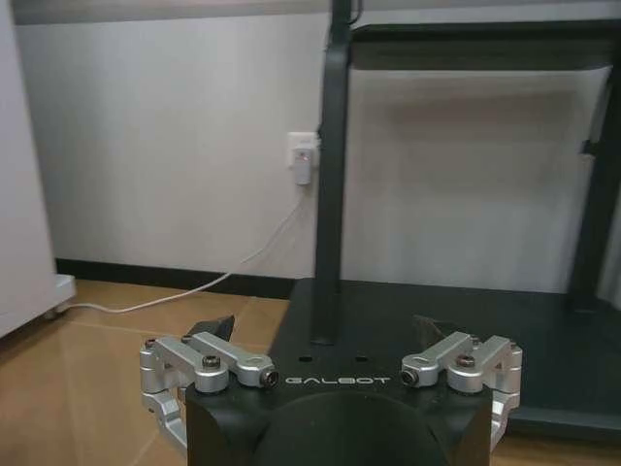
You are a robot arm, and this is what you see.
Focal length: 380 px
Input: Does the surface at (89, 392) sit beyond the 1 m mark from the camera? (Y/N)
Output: N.
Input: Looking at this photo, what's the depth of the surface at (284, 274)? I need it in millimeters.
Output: About 999 mm from the camera.
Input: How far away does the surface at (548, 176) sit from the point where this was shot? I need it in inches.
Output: The camera is 32.5 in from the surface at (548, 176).
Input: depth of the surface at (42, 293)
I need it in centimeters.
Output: The camera is 79.1 cm from the surface at (42, 293).
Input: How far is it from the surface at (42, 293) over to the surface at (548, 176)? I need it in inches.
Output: The distance is about 44.0 in.
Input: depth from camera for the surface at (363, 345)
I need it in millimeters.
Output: Its depth is about 644 mm.
